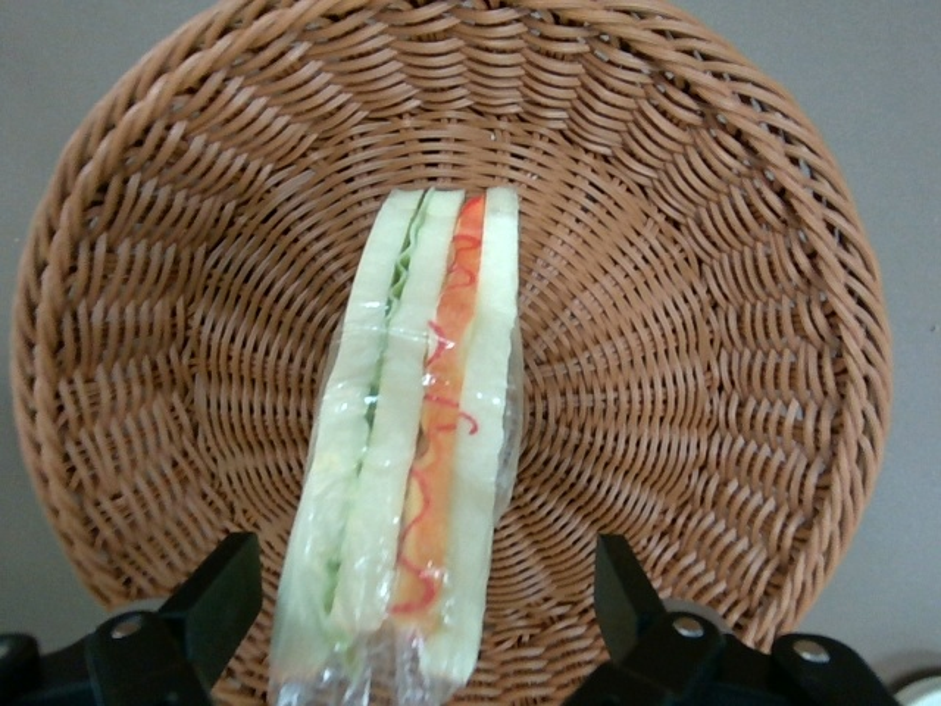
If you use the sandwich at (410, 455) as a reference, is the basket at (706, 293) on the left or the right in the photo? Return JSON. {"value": "right"}
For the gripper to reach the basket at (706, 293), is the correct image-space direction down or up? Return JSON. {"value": "up"}
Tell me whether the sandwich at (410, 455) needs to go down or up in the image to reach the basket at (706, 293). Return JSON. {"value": "up"}
